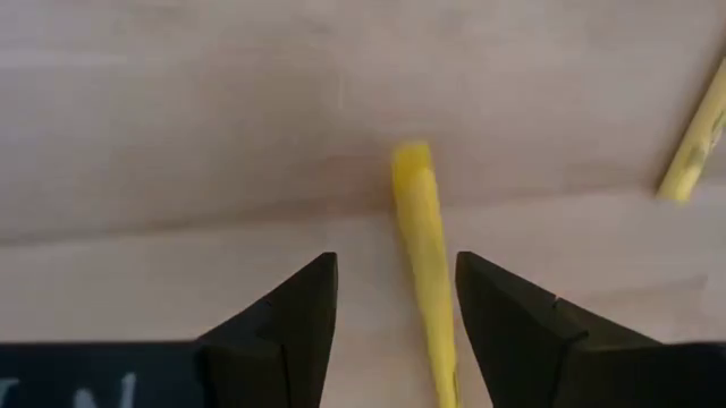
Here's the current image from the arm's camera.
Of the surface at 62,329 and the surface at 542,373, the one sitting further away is the surface at 62,329.
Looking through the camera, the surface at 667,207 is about 15.3 cm away.
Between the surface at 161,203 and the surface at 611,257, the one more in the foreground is the surface at 161,203.
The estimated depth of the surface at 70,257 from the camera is 11.2 cm.
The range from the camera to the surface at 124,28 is 9.4 cm.
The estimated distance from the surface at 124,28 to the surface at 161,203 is 4.8 cm.
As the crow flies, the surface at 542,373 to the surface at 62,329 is 14.4 cm.
